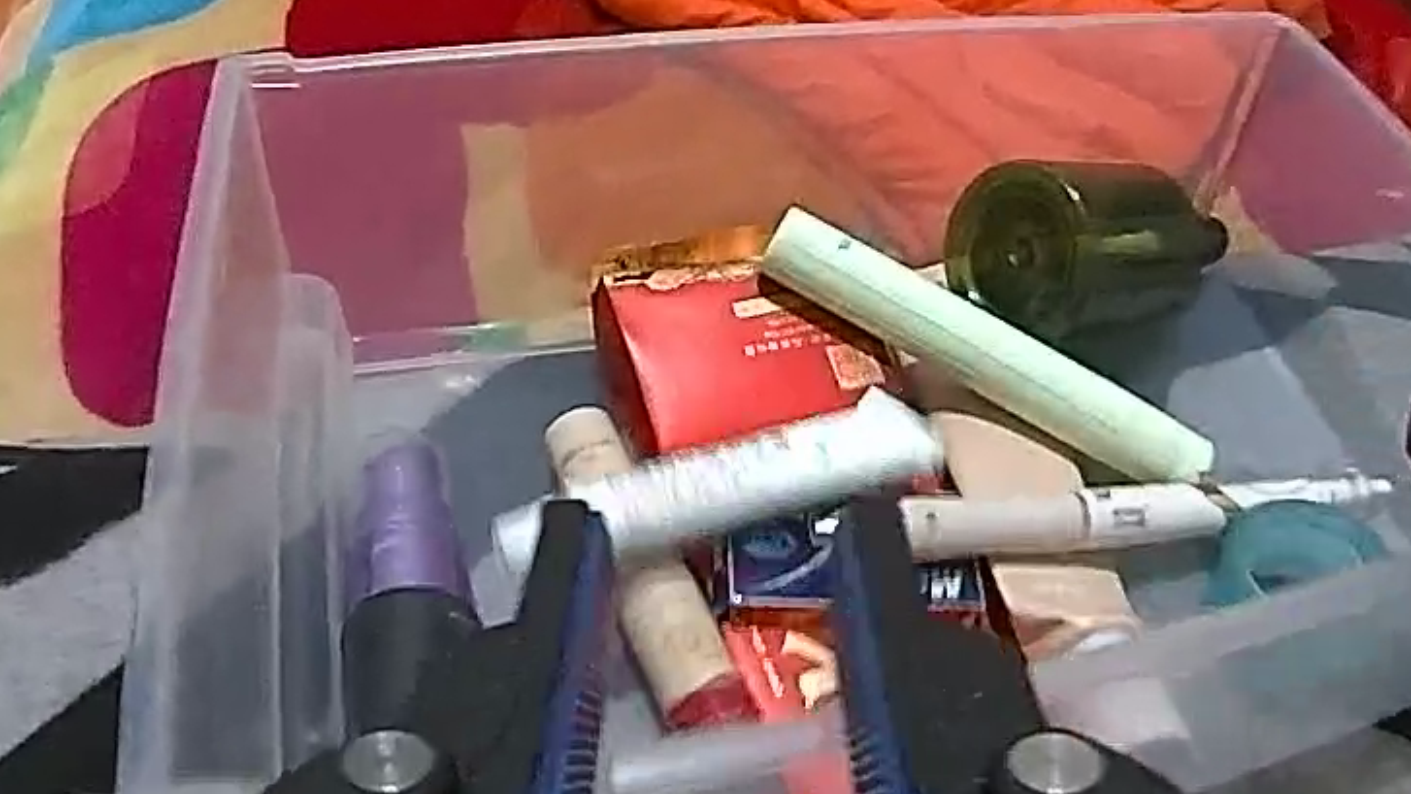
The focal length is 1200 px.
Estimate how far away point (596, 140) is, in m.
0.25
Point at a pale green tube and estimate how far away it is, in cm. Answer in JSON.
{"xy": [981, 354], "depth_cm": 24.0}
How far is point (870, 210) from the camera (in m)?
0.28
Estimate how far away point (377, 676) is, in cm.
18.0
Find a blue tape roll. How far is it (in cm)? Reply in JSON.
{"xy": [1301, 552], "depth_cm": 21.3}
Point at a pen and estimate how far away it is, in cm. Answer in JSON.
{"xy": [1136, 519], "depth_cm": 21.8}
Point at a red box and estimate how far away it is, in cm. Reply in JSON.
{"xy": [728, 354], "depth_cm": 24.1}
